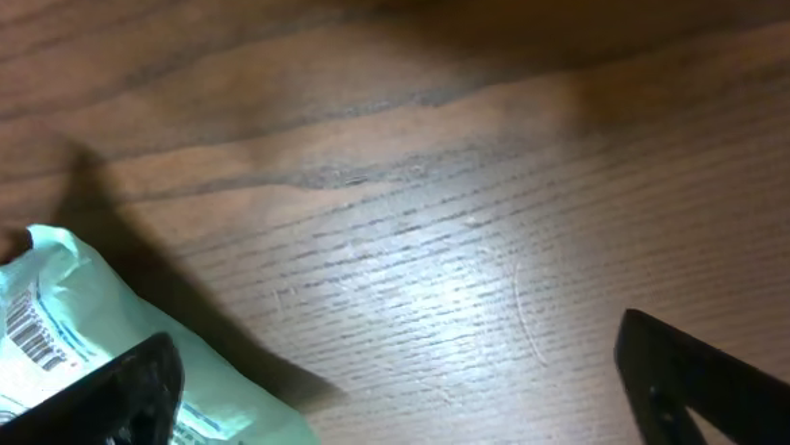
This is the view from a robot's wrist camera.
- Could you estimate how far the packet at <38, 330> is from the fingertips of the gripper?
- 9.9 centimetres
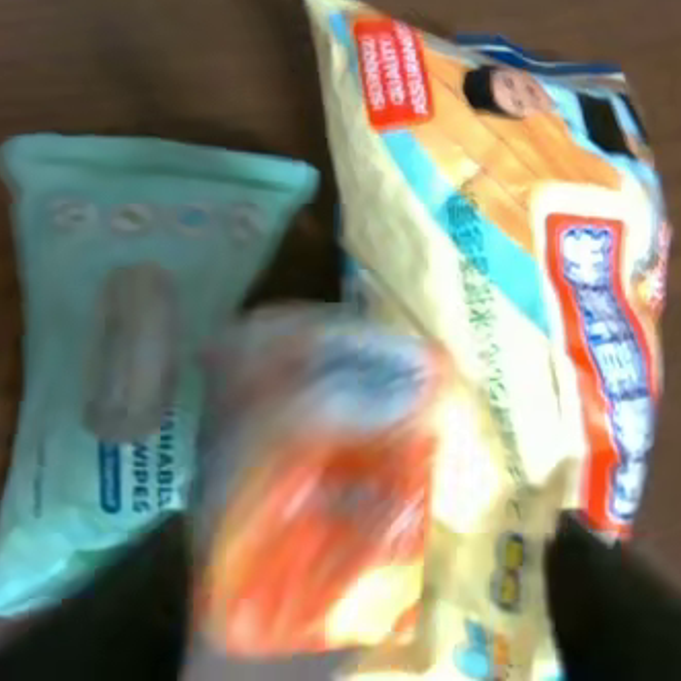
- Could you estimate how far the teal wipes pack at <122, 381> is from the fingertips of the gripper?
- 8.5 centimetres
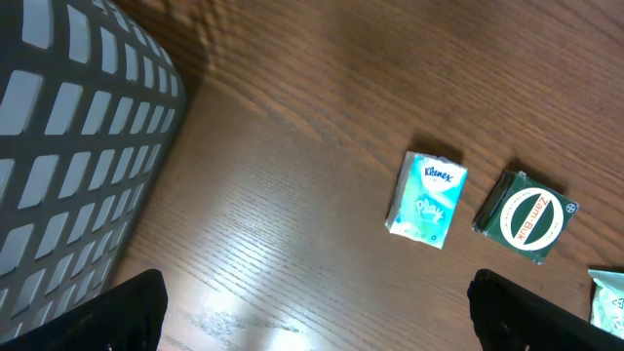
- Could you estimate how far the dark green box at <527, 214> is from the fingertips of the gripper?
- 26.2 centimetres
